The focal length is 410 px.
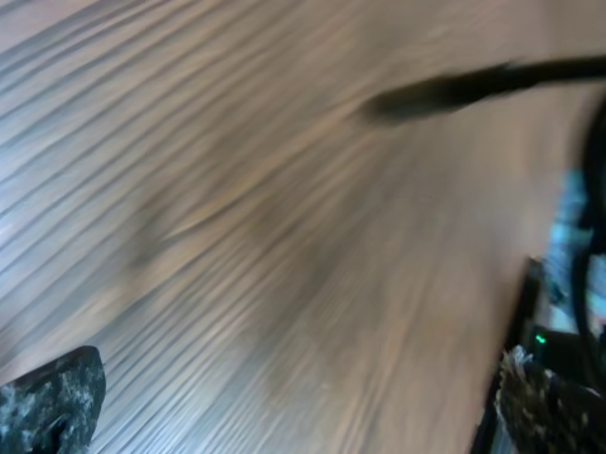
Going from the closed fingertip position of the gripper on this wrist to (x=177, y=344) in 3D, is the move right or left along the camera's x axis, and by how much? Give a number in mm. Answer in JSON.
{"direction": "left", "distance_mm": 53}

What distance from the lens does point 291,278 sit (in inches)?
8.83

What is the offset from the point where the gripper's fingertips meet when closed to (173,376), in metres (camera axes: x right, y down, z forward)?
(-0.054, 0.028, 0.075)

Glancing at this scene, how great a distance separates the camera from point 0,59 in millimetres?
130

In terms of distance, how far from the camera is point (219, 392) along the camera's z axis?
0.187 meters

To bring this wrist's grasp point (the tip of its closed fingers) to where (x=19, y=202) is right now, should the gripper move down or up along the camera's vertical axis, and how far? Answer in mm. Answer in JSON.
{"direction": "up", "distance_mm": 42}

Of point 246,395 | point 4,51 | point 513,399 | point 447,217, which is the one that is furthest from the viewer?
point 447,217

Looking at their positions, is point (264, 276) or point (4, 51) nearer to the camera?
point (4, 51)

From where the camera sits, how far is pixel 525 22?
0.629 m

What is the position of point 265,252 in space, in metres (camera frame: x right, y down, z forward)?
(-0.019, 0.013, 0.211)

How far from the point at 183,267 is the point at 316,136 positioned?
0.377ft

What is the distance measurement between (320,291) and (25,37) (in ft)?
0.587

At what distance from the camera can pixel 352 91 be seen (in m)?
0.274

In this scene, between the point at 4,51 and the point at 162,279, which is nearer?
the point at 4,51

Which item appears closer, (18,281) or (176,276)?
(18,281)

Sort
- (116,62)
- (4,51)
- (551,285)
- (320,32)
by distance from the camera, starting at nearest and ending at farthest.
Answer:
(4,51) < (116,62) < (320,32) < (551,285)

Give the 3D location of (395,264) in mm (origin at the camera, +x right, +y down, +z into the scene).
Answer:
(70, 28, 307)

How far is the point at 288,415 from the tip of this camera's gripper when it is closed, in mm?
141

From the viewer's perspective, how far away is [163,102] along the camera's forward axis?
0.171 m

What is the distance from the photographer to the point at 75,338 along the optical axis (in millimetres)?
143

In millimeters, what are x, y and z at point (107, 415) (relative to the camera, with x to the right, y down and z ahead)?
(-72, 69, 150)

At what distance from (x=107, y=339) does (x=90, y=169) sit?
0.206 ft

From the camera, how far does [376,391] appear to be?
0.930ft

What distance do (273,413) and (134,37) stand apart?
0.609ft

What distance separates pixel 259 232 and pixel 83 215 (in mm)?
84

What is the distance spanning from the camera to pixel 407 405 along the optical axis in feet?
1.032

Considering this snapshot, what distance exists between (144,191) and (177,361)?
0.072 m
